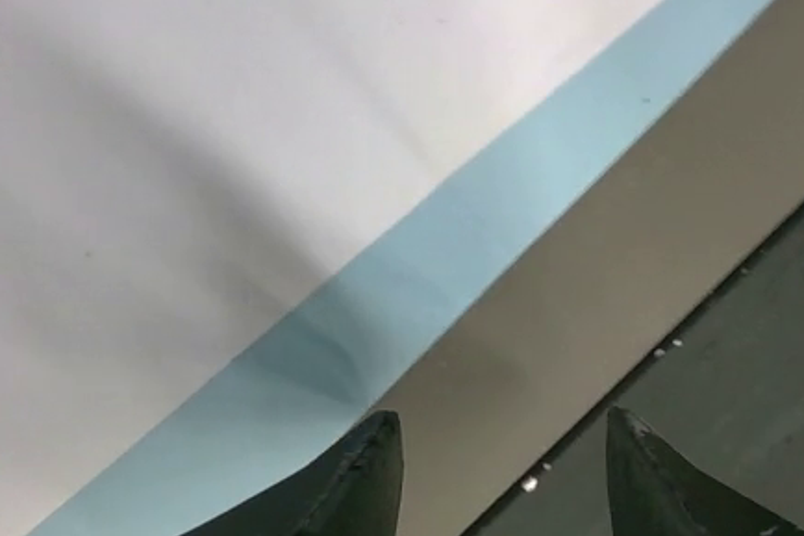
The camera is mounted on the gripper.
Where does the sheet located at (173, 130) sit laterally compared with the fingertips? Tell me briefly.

It comes to 5 centimetres to the left.

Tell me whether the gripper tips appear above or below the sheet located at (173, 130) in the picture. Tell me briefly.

The gripper tips appear below the sheet located at (173, 130) in the picture.

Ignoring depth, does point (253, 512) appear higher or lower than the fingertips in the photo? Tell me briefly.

Point (253, 512) is lower in the photo.

